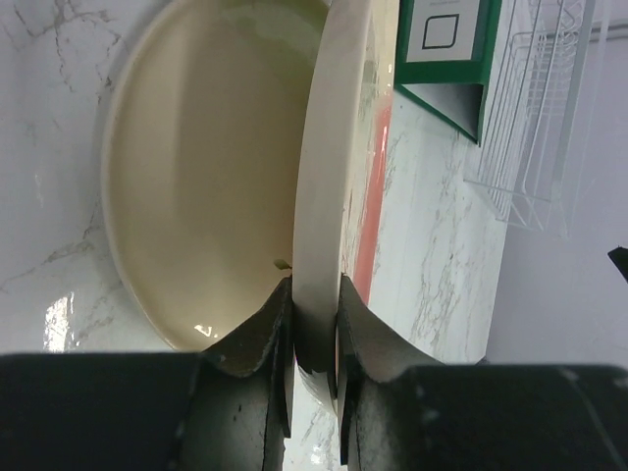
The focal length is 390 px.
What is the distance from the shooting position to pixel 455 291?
0.57 meters

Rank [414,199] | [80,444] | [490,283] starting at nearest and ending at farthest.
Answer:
[80,444]
[414,199]
[490,283]

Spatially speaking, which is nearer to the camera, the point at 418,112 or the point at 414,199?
the point at 418,112

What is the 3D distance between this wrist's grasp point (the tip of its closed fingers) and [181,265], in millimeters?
70

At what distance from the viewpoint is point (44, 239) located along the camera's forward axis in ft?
0.45

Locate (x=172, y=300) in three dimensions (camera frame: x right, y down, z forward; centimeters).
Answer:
(-6.8, 3.0, 17.7)

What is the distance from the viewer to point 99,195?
0.489 feet

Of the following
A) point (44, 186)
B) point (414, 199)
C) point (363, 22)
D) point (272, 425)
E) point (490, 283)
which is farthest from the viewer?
point (490, 283)

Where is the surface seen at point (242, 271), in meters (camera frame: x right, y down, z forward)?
(-0.041, 0.018, 0.207)

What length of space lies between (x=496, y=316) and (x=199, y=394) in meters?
0.96

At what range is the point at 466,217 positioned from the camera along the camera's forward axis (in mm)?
553

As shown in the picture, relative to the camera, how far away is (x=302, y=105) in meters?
0.22

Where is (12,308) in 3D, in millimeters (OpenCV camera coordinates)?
(-107, 25, 132)

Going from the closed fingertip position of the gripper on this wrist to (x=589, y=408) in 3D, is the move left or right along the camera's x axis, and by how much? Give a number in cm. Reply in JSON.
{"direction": "right", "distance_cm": 2.4}

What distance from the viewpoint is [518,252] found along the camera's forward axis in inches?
33.85

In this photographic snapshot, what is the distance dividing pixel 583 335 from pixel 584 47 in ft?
1.97

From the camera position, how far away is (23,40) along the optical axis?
123 millimetres

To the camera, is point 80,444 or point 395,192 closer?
point 80,444

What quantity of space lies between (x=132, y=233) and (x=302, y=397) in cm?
18.9

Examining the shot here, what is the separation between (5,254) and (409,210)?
32.7 centimetres

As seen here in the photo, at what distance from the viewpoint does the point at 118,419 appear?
0.03 meters

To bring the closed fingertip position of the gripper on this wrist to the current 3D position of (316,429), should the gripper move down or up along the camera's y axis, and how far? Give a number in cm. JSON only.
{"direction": "down", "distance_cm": 13.7}

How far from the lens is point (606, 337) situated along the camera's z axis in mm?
765

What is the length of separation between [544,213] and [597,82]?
27.7 centimetres

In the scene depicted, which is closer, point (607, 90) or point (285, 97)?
point (285, 97)

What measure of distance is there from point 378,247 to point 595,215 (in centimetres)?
67.3

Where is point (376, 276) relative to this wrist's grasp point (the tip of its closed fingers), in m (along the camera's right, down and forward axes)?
(0.053, 0.017, 0.201)
